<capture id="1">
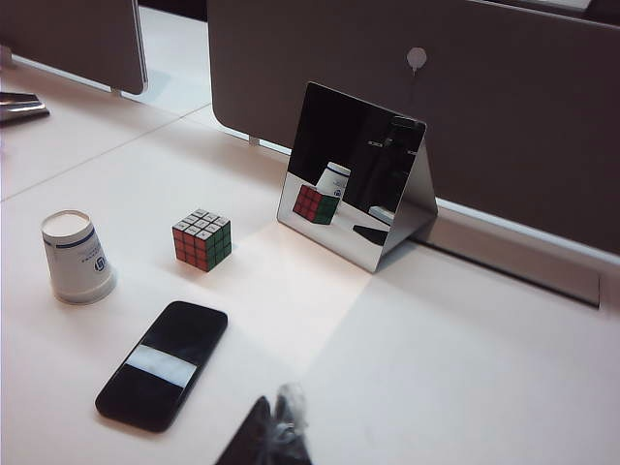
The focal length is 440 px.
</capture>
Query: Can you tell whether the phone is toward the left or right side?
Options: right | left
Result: left
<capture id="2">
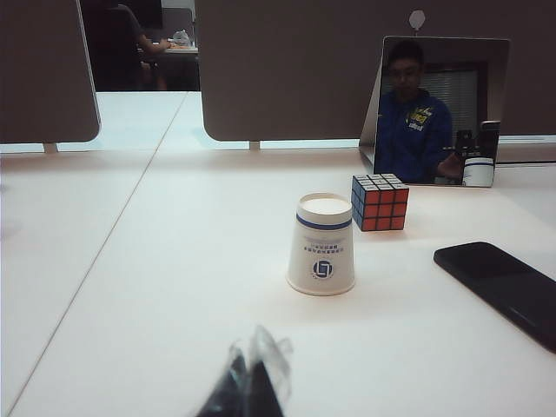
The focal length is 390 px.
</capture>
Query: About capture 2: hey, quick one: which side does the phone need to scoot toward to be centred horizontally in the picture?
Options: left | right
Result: left
